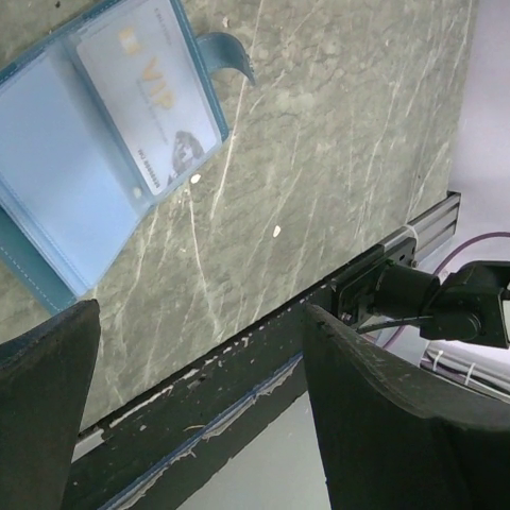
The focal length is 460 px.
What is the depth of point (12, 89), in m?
0.18
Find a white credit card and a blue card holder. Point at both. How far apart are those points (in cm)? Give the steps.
White credit card: at (133, 47), depth ≈ 21.9 cm
Blue card holder: at (22, 153), depth ≈ 18.5 cm
Gap across the image ≈ 7.0 cm
Depth gap = 21.9 - 18.5 = 3.4 cm
Total distance = sqrt(gap across the image^2 + depth gap^2) = sqrt(7.0^2 + 3.4^2) = 7.8 cm
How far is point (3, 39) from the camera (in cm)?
18.9
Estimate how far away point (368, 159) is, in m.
0.46
